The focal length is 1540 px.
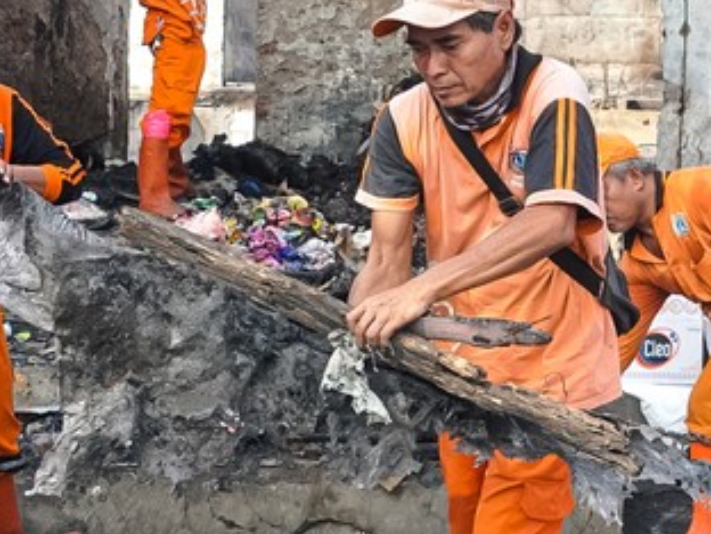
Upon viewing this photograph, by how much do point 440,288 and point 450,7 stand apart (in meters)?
0.60

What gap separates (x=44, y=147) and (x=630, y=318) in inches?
68.2

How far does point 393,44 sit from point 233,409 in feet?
22.2

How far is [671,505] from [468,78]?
287 cm

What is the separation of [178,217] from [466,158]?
171 inches

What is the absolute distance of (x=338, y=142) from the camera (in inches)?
437

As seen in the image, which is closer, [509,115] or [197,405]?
[509,115]

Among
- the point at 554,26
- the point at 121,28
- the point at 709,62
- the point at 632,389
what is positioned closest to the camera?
the point at 632,389

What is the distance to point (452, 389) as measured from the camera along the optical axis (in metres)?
3.31

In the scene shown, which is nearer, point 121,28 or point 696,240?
point 696,240

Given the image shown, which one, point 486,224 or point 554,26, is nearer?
point 486,224

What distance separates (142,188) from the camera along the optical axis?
7.70 meters

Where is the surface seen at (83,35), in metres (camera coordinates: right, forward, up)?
(-1.89, 10.68, 1.61)

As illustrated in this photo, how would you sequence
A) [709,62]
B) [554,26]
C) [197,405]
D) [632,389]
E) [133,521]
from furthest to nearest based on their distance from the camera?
[554,26] → [709,62] → [632,389] → [133,521] → [197,405]

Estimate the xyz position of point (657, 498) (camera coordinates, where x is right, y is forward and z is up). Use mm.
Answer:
(1119, 5735, -857)

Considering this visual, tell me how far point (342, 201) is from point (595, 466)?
5371mm

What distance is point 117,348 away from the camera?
14.1 feet

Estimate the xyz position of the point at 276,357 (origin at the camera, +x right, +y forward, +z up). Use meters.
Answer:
(-0.22, 4.39, -0.26)

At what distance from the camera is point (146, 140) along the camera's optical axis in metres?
7.70

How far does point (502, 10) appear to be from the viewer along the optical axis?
11.1 ft

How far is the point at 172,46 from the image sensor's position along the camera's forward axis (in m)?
7.88

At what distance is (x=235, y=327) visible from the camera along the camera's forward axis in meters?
4.33

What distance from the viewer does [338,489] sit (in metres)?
5.31
